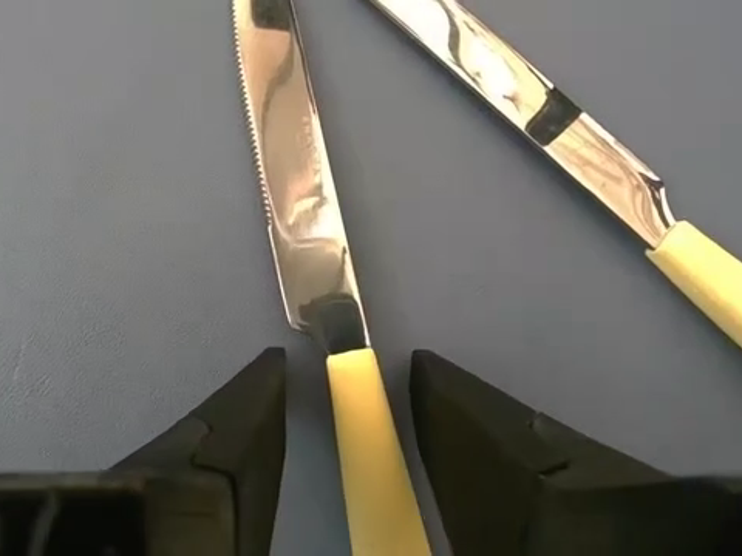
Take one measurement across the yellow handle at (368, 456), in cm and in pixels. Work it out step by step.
Physical span ≈ 1.1 cm
Endpoints: (341, 462), (401, 450)
Span in pixels = √((401 - 341)² + (462 - 450)²) = 61 px
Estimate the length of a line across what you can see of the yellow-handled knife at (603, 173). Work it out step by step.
Physical span ≈ 1.1 cm
Endpoints: (588, 190), (627, 148)
Span in pixels = √((627 - 588)² + (190 - 148)²) = 57 px
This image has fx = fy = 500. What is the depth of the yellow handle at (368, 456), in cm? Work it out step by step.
Distance from the camera = focal length × physical span / span in pixels = 500 × 1.1 / 61 = 9.0 cm
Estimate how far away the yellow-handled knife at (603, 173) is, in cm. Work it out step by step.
Distance from the camera = focal length × physical span / span in pixels = 500 × 1.1 / 57 = 9.6 cm
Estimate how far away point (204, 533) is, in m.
0.05
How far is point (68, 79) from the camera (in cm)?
10.1
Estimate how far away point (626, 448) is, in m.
0.09
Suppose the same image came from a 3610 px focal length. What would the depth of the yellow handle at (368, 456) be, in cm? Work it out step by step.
Distance from the camera = focal length × physical span / span in pixels = 3610 × 1.1 / 61 = 65.1 cm
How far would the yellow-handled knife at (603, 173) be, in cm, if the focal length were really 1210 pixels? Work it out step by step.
Distance from the camera = focal length × physical span / span in pixels = 1210 × 1.1 / 57 = 23.4 cm
